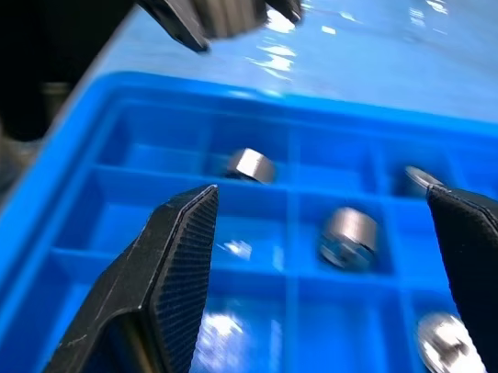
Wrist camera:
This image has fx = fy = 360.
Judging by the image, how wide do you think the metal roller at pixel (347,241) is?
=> Close to 2.7 cm.
